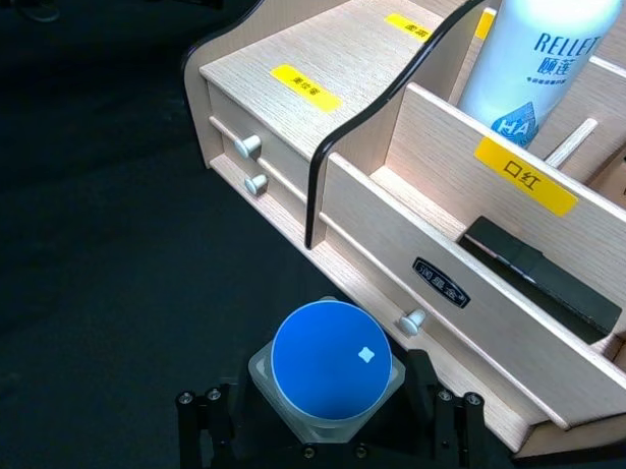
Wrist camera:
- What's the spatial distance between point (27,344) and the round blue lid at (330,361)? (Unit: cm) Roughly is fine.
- 18 cm
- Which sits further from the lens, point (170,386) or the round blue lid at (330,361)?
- Point (170,386)
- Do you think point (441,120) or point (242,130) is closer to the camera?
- Point (441,120)
